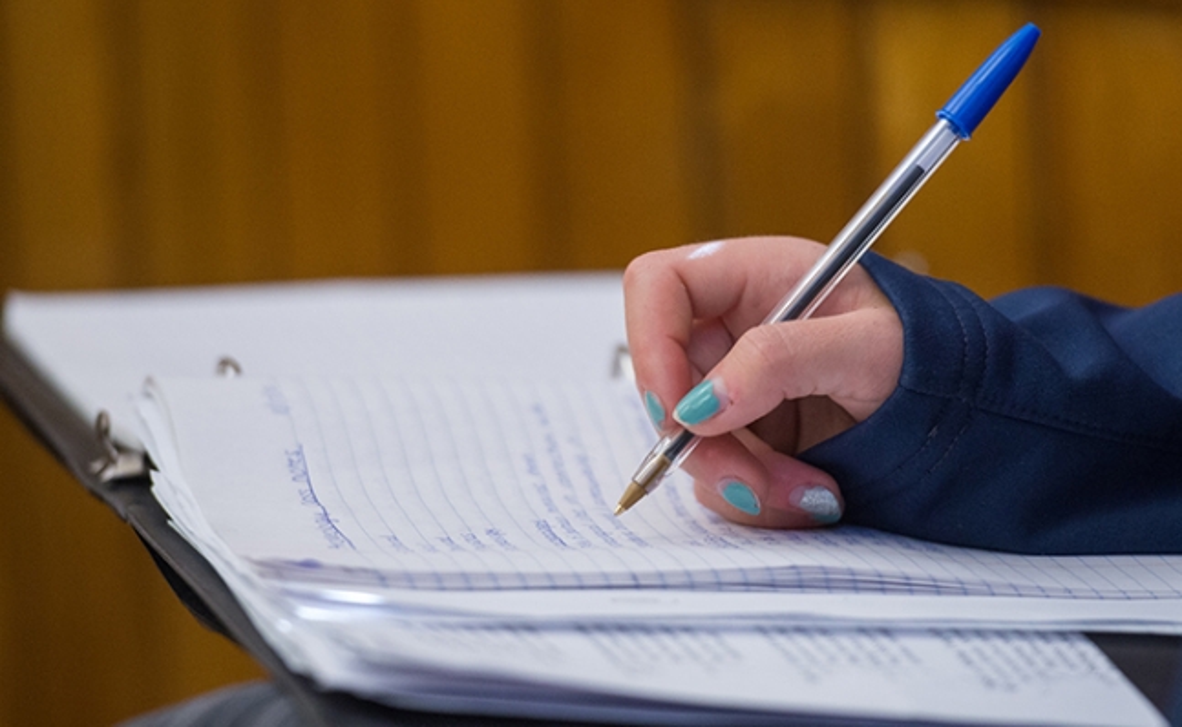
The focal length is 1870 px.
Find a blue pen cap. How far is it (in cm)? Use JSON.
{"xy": [989, 83], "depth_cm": 45.1}
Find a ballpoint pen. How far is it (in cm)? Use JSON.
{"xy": [865, 225], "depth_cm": 44.2}
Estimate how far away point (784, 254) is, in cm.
48.0
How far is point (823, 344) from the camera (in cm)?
43.0
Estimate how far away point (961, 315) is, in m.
0.440
